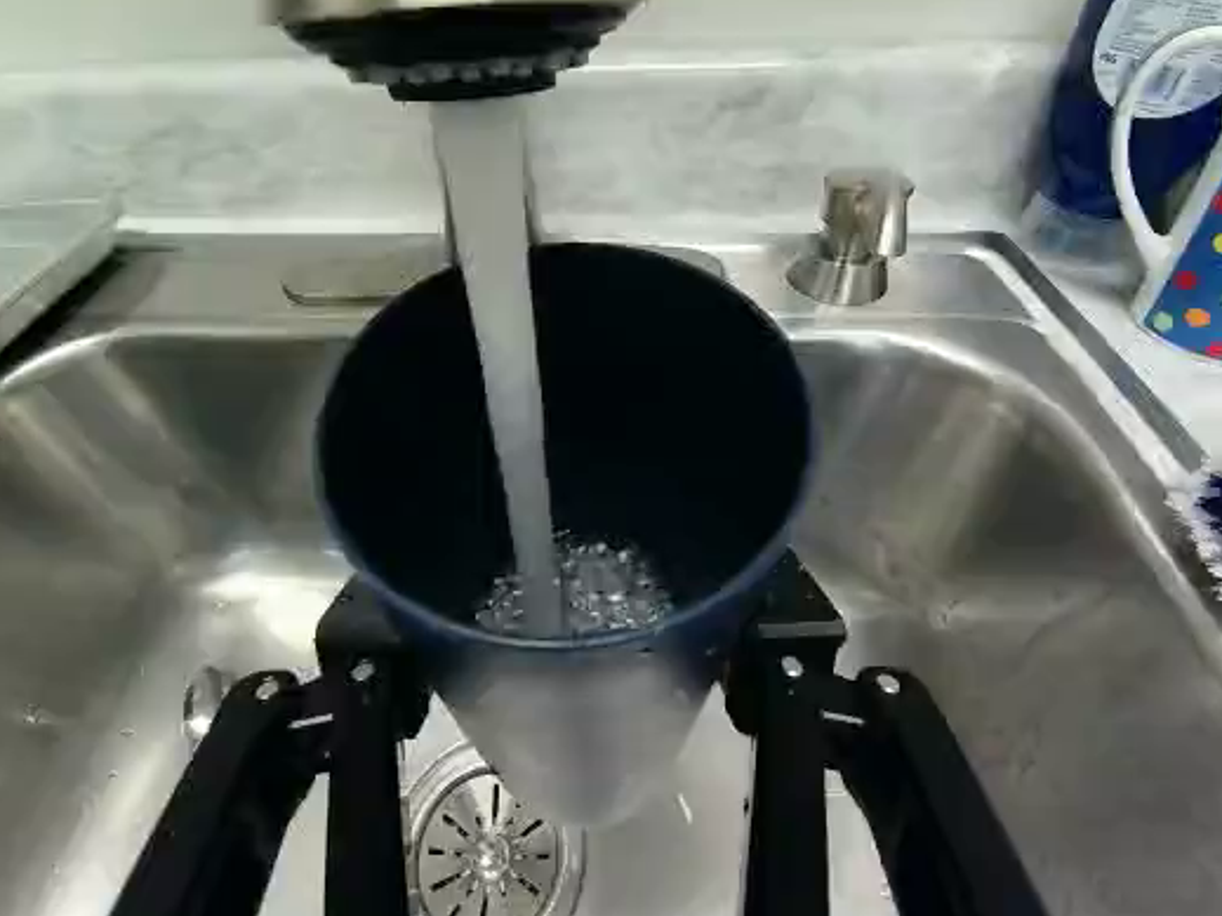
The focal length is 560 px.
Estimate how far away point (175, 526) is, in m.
0.38
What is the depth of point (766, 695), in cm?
11.7
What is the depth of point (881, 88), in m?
0.32
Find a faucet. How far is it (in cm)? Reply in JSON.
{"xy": [841, 271], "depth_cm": 30.1}
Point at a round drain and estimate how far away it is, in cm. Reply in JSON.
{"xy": [495, 874], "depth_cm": 31.7}
